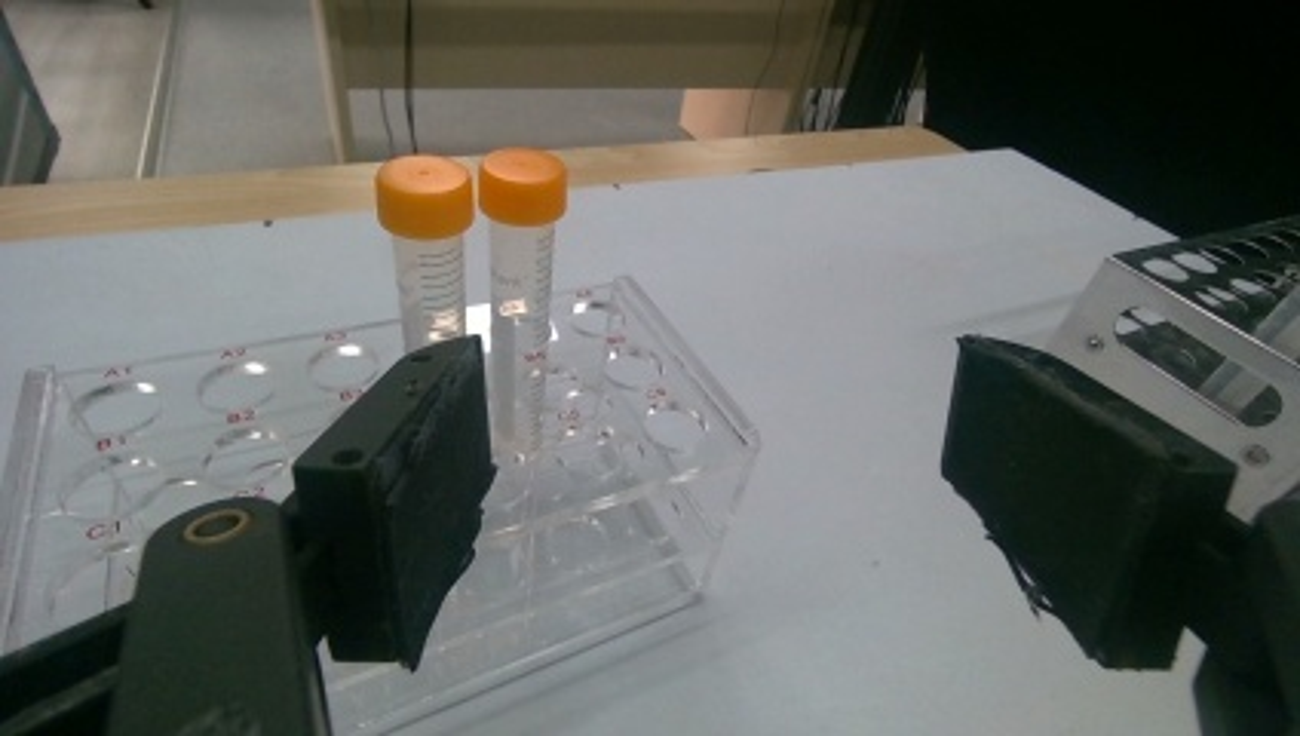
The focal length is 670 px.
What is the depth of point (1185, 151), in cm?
96.3
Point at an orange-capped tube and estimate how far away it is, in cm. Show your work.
Location: (522, 173)
Endpoints: (522, 148), (522, 458)
Size in pixels = 458 - 148 = 310 px
True size: about 7.5 cm
Depth = focal length * true size / size in pixels = 670 * 7.5 / 310 = 16.2 cm
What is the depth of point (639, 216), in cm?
39.9
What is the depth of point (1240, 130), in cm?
89.4
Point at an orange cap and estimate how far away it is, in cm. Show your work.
Location: (421, 182)
Endpoints: (378, 197), (470, 197)
Size in pixels = 470 - 378 = 92 px
True size: about 1.9 cm
Depth = focal length * true size / size in pixels = 670 * 1.9 / 92 = 13.8 cm
